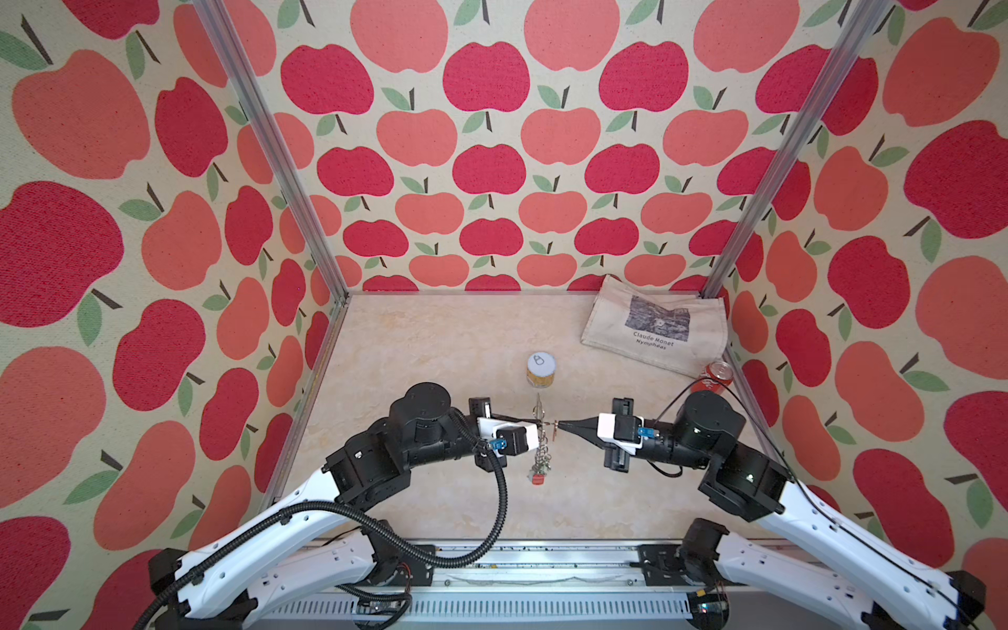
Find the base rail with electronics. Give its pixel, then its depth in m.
(433, 585), 0.743 m
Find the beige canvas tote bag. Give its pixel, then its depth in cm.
(683, 333), 101.9 cm
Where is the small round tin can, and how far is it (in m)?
(541, 366), 0.995 m
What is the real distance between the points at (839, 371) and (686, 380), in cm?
32.1
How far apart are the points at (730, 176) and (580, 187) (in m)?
0.375
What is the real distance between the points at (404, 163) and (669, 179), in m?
0.679
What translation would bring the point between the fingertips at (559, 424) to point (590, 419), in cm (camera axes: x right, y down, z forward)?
4.3, -1.3, -2.0
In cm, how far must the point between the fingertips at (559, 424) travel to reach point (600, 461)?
8.2
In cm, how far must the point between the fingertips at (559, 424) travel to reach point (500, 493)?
17.2
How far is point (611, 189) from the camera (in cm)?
102.6
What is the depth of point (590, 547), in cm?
78.3
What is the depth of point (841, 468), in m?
0.767
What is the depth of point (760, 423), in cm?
99.5
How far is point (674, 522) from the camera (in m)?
0.804
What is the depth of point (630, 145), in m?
0.935
